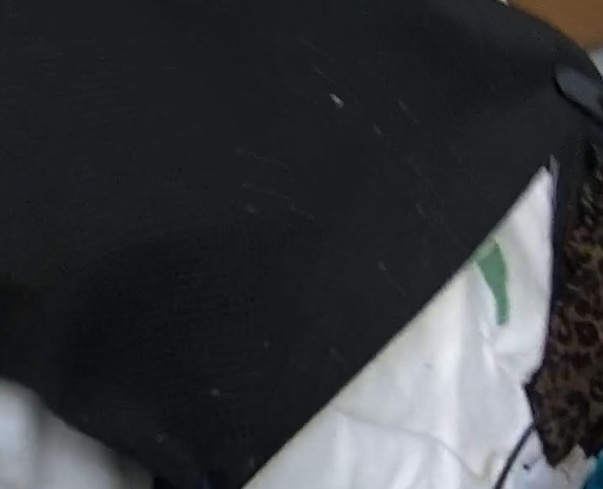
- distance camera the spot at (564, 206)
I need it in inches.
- The spot at (564, 206) sits about 18.7 inches away.
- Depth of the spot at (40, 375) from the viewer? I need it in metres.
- It's about 0.124 metres away.
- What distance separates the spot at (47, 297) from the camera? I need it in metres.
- Estimated at 0.126 metres.
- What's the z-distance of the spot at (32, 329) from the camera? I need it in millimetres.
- I'd say 123 millimetres.
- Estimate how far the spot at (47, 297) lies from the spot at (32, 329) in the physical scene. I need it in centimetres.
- ~0.8 centimetres
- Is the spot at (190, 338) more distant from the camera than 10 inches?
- no
